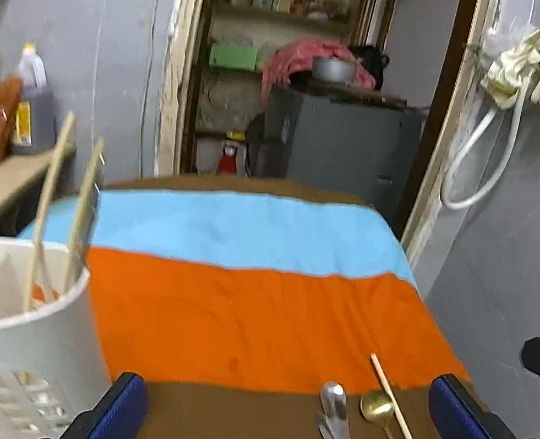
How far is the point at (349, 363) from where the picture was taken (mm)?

Maybe 272 mm.

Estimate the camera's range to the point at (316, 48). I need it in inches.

It's 62.5 in away.

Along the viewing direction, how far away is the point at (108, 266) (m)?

0.314 m.

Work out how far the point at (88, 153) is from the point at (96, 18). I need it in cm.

Somewhere around 32.5 cm.

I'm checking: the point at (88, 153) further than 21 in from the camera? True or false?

True

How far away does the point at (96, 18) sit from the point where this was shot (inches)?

Approximately 22.9 in.

